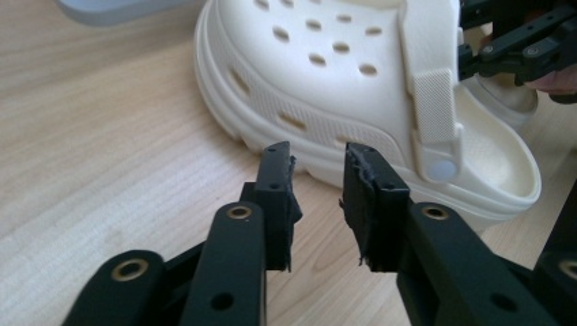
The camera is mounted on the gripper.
Going by depth from the camera, is point column 223, row 226 the nearer one relative to point column 426, row 99? Yes or no? yes
Camera-to-point column 226, row 27 range? around 17.1 centimeters
Which is farther from the spot the photo was taken from, point column 455, row 294 or point column 37, row 72? point column 37, row 72
What's the depth of point column 441, row 167 in this frame? around 17.2 centimeters
How far away from the viewer does point column 317, row 84 sit? around 16.4 centimeters
